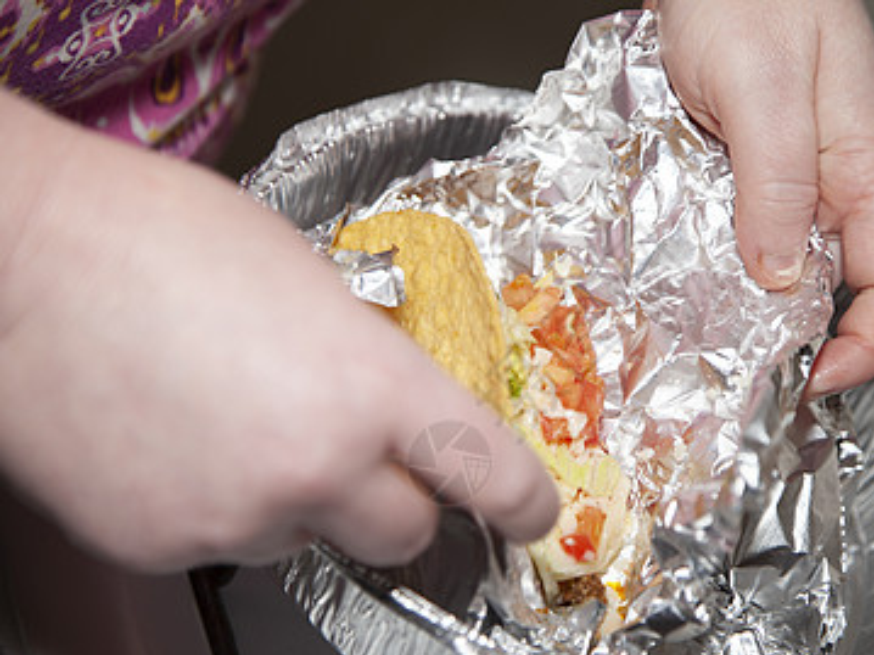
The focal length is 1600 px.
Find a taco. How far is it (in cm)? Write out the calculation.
Position in the image: (527, 395)
Edge pixels: (424, 215), (629, 605)
Apparent span = √((629 - 424)² + (605 - 215)²) = 441 px
Actual span ≈ 13.5 cm
Depth = focal length · actual span / apparent span = 1600 · 13.5 / 441 = 49.0 cm
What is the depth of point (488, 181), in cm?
53.6
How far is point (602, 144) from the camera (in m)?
0.540
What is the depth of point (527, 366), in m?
0.500
